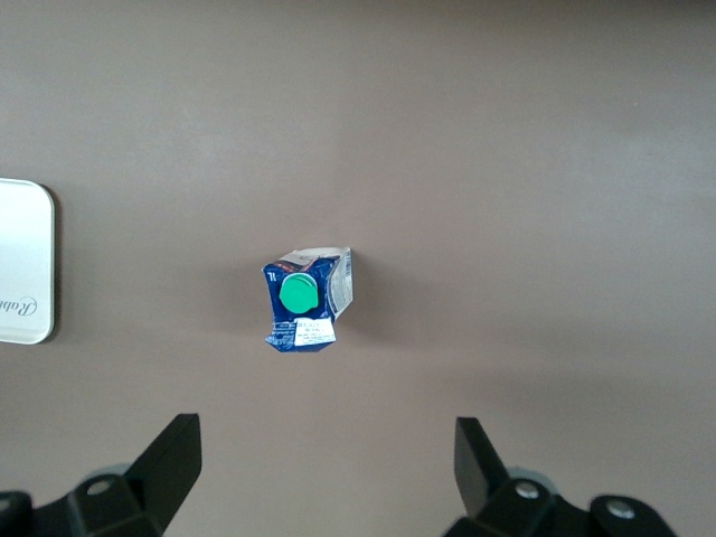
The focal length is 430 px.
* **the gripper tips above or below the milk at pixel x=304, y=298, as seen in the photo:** below
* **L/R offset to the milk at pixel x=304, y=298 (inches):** 1.4 left
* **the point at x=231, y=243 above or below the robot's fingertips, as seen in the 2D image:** above
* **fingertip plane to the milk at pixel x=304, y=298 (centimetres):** 20.5
